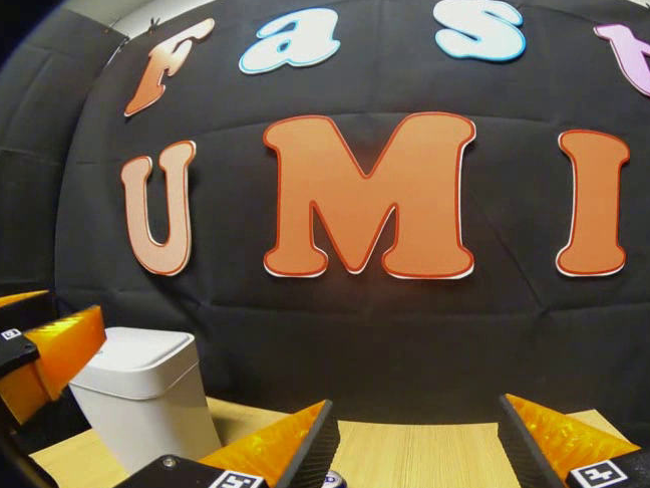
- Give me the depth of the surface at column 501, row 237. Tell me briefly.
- Roughly 49.2cm.
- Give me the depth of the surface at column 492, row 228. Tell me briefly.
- Roughly 49.5cm.
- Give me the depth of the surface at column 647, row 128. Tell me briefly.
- Roughly 37.4cm.
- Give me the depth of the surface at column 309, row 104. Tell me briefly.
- Roughly 56.9cm.
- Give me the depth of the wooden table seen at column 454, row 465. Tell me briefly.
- Roughly 43.8cm.
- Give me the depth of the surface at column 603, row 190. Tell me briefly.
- Roughly 42.2cm.
